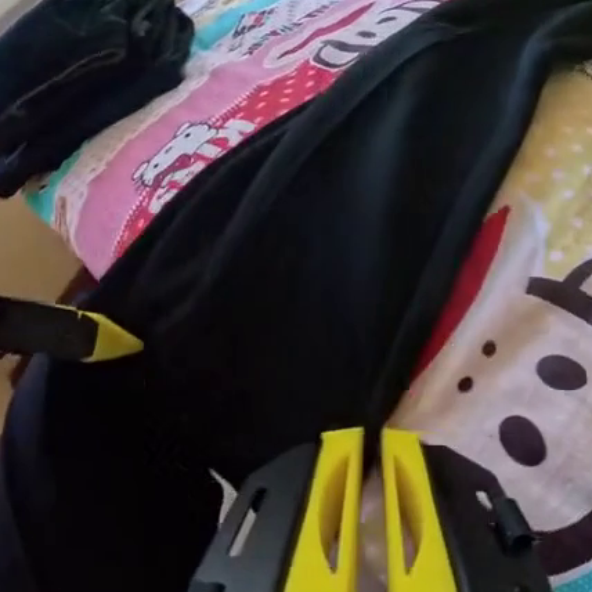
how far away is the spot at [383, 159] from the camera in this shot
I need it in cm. 22.9 cm
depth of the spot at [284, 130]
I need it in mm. 280 mm
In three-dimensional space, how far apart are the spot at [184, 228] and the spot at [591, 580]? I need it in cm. 30.6 cm
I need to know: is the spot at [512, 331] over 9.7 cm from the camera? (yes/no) yes
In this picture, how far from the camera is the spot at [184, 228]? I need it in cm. 27.1 cm
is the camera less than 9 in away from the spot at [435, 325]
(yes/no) yes
